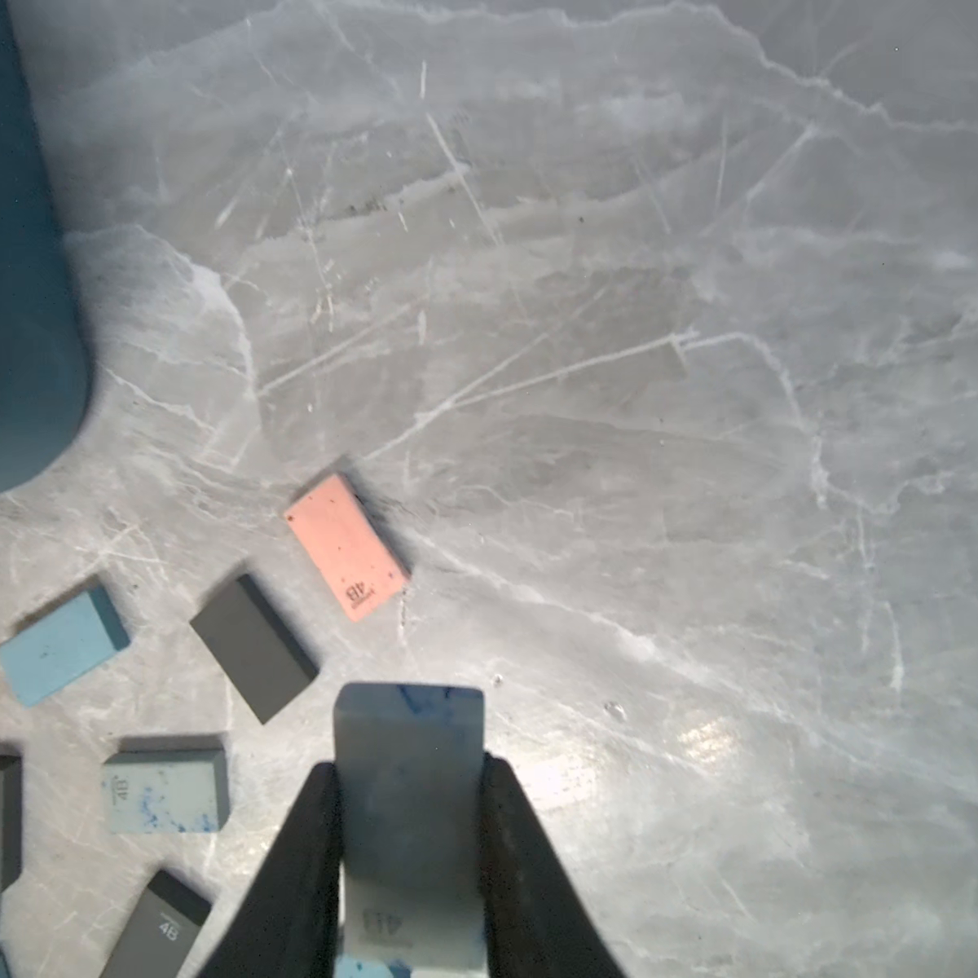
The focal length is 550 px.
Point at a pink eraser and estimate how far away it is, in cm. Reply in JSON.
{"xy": [328, 521], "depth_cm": 19.3}
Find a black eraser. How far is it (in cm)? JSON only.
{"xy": [242, 629], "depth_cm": 19.7}
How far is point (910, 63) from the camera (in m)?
0.179
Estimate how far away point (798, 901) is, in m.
0.183
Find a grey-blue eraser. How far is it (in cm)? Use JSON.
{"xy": [79, 636], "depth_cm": 20.5}
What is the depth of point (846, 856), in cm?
18.1
